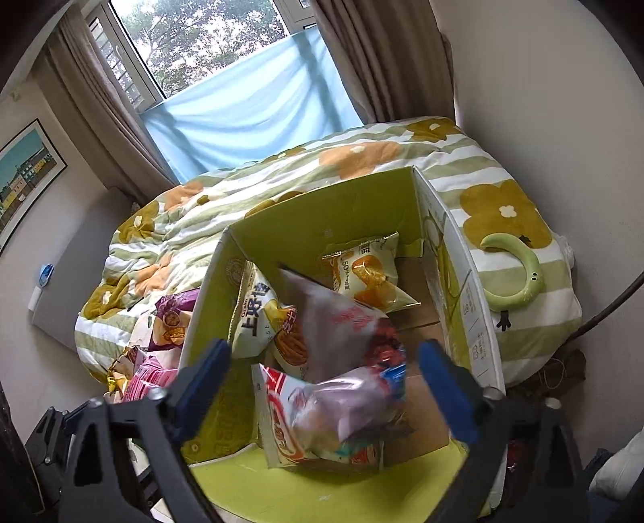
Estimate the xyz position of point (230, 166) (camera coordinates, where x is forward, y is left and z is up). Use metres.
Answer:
(1.297, 0.549, 0.641)

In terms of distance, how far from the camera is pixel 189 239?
2.861 feet

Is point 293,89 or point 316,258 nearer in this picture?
point 316,258

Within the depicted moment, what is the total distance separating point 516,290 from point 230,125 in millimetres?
1429

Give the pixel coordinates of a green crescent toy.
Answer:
[532, 284]

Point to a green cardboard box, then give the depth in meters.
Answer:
[322, 225], 0.280 meters

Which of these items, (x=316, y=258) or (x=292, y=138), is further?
(x=292, y=138)

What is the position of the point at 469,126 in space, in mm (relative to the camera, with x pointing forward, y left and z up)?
(823, -664, 670)

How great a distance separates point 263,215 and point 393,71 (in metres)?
1.102

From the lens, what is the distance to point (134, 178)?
107.0cm

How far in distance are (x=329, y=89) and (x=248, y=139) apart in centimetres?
51.8

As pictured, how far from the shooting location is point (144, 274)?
85.0cm

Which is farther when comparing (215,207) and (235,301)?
(215,207)

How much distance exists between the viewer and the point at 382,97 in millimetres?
910

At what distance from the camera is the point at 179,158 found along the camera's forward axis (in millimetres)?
1218

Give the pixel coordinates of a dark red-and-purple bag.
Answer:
[346, 362]

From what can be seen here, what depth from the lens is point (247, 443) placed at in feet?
0.701

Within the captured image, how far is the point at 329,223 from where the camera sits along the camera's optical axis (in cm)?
27.7

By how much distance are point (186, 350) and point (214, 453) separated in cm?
10.3

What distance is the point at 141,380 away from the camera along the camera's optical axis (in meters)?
0.228
